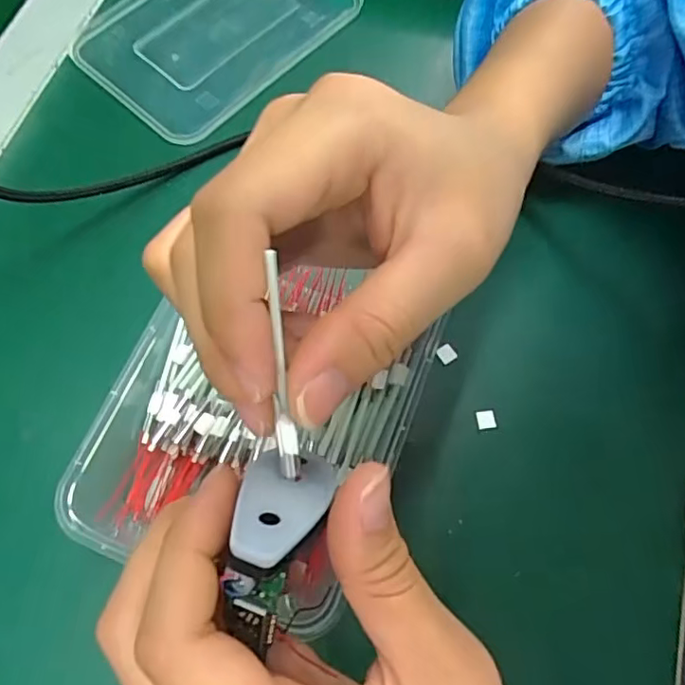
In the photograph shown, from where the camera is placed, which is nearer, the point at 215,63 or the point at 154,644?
the point at 154,644

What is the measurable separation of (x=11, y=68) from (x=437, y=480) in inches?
13.86

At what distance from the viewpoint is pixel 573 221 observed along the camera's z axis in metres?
0.320

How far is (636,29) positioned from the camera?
10.56 inches

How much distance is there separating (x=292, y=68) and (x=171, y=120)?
0.081 m

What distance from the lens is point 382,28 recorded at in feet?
1.263

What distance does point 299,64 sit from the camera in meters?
0.363

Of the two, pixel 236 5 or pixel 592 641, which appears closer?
pixel 592 641

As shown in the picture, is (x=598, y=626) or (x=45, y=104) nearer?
(x=598, y=626)

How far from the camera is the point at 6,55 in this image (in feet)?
1.187

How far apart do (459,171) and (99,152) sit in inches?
10.50

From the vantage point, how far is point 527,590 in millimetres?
263

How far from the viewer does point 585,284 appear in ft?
1.035

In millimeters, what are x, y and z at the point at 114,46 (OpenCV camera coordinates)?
(-145, -186, 362)

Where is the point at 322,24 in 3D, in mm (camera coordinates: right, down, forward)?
(-14, -202, 374)

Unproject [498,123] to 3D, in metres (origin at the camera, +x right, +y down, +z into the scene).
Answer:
(0.048, -0.069, 0.190)

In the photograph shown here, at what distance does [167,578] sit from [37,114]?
0.323 meters

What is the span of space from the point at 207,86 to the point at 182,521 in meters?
0.291

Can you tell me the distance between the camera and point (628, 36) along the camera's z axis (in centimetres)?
27.1

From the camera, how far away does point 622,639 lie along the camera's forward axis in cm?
26.1

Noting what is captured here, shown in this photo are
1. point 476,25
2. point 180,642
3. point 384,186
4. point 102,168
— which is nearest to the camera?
point 180,642

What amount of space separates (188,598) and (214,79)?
0.312 metres

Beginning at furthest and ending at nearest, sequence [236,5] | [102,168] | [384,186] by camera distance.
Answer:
[236,5]
[102,168]
[384,186]
